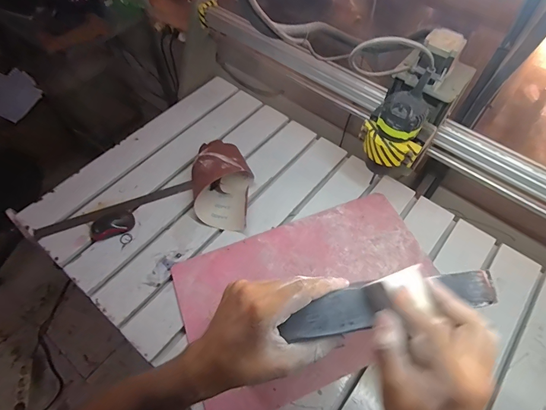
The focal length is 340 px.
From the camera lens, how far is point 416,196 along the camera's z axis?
2.807ft

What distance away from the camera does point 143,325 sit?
0.679 m

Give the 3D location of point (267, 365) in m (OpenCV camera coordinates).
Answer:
(-0.005, 0.138, 0.289)

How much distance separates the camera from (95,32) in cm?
127.6

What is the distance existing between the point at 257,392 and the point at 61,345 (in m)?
1.156

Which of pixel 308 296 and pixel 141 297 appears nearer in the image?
pixel 308 296

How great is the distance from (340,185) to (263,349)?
2.109 ft

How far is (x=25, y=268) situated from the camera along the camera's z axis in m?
1.587

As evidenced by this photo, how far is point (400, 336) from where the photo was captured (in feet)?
0.908

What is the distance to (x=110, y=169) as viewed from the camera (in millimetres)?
883

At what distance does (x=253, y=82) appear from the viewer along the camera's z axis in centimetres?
118.8

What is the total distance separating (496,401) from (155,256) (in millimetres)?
728

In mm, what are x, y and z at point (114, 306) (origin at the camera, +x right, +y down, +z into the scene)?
(-330, 210, 697)

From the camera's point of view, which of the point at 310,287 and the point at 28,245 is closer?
the point at 310,287

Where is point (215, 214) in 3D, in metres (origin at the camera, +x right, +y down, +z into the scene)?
(-0.140, 0.023, 0.821)

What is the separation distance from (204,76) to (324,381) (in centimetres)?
96.2

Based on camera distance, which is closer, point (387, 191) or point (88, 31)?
point (387, 191)

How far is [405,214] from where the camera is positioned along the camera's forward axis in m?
0.830

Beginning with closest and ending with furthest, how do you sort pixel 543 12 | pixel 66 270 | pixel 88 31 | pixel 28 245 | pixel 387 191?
pixel 543 12 < pixel 66 270 < pixel 387 191 < pixel 88 31 < pixel 28 245

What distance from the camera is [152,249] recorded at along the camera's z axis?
770mm

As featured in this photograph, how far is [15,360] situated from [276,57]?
5.139 ft

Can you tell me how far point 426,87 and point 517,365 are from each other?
21.71 inches

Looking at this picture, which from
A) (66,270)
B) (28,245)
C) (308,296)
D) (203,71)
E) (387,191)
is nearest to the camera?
(308,296)
